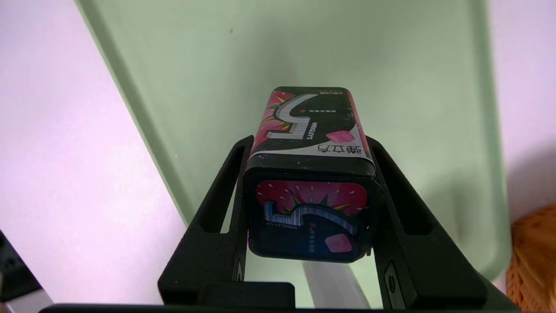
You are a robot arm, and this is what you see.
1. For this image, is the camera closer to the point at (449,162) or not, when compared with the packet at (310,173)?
no
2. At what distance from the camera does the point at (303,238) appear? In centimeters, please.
Its depth is about 10.6 cm.
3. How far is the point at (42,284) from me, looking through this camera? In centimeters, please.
I'd say 24.0 cm.
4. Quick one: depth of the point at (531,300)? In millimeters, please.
Estimated at 249 mm.
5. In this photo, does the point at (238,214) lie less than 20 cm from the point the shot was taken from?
yes
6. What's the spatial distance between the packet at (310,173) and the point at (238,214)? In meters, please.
Roughly 0.028 m.
